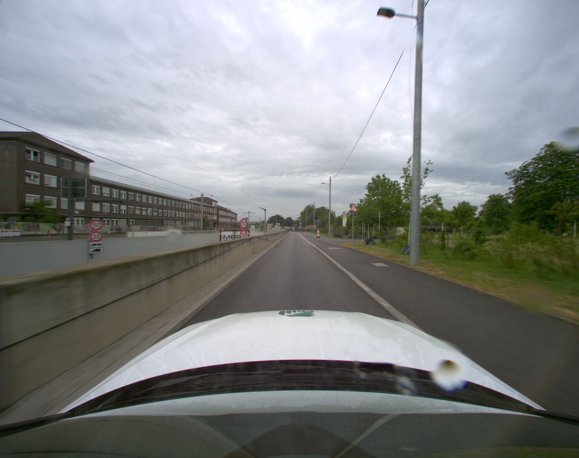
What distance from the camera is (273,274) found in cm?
717

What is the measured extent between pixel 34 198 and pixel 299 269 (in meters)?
53.4

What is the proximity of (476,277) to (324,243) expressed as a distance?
52.3 ft

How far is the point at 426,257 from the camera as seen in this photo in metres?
10.7

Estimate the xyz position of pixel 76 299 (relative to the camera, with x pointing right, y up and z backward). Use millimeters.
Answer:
(-2243, -731, -2236)

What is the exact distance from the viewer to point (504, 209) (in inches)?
2572

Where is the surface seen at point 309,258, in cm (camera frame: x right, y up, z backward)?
(81, -155, -1123)

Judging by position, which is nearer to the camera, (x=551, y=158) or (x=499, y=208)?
(x=551, y=158)

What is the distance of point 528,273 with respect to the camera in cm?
704

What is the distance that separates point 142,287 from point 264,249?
11.6 m

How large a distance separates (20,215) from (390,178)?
74.8 m

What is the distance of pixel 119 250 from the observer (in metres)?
14.4

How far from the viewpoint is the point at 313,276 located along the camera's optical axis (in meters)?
6.93

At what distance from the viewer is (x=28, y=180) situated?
118 feet

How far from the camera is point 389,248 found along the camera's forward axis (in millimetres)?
15959

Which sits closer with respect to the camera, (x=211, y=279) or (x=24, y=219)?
(x=211, y=279)

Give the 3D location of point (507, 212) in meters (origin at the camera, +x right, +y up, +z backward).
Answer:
(64.37, 4.54, -65.12)

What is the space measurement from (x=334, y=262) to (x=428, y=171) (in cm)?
807

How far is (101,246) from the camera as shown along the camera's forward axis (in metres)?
12.5

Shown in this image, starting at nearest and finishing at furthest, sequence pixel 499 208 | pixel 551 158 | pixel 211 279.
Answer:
pixel 211 279, pixel 551 158, pixel 499 208

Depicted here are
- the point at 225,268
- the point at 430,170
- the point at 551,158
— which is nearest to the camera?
the point at 225,268

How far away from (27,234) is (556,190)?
245 ft
